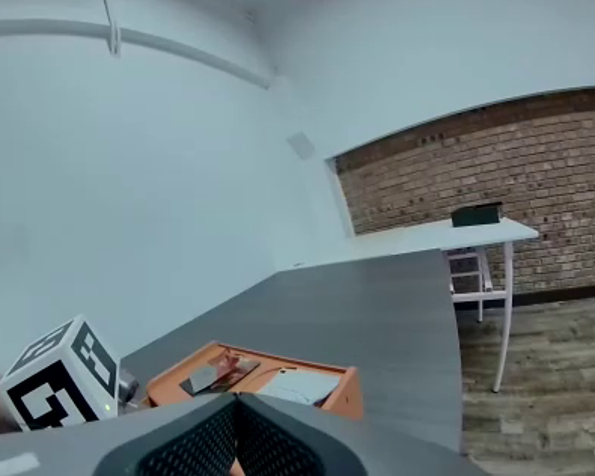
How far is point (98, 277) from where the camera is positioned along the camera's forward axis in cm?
50.0

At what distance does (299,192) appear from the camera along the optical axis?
166.1 cm

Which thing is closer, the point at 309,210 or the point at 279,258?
the point at 279,258

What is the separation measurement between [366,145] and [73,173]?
1.832m

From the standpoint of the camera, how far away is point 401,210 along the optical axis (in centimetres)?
175.9

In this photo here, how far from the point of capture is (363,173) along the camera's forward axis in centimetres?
184.7

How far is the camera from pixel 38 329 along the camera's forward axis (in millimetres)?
313

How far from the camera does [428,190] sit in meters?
1.644

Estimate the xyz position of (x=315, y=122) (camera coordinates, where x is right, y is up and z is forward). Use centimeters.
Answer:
(16.3, 89.7, 178.6)

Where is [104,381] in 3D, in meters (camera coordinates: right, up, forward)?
(-0.129, -0.095, 0.098)

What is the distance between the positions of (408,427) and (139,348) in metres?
0.724

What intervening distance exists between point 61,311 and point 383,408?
75.8 centimetres

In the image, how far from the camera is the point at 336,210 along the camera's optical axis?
5.800 feet

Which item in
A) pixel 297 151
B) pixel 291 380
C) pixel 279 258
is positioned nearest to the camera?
pixel 291 380

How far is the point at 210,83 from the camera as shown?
1175 mm

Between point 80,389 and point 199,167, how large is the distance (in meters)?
1.013

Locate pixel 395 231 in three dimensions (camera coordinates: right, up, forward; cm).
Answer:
(64.9, 5.8, 154.0)

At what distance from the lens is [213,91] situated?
1175 millimetres

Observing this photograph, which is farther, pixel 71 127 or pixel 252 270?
pixel 252 270

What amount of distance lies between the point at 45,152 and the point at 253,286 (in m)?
0.954

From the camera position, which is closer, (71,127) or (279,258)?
(71,127)

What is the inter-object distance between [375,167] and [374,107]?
1.427 feet

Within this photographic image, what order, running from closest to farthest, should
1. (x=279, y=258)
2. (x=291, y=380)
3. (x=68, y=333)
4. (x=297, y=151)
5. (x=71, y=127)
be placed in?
(x=68, y=333) < (x=291, y=380) < (x=71, y=127) < (x=279, y=258) < (x=297, y=151)
